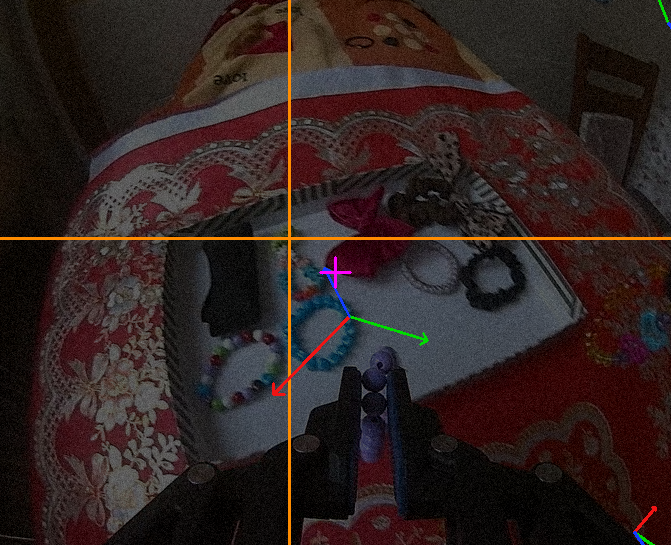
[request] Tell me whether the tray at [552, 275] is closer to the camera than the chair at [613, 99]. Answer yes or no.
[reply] Yes
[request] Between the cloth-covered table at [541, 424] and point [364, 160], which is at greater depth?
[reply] point [364, 160]
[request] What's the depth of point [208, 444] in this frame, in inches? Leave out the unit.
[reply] 8.6
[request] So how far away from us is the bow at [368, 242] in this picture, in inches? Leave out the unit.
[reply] 11.9
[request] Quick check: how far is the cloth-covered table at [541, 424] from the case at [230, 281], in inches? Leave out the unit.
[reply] 11.1
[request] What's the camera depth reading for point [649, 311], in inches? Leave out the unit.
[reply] 10.0
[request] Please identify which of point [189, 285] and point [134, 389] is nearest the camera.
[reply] point [134, 389]
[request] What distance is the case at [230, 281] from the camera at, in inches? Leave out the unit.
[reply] 10.9
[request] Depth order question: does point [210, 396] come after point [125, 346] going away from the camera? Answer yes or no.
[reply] No
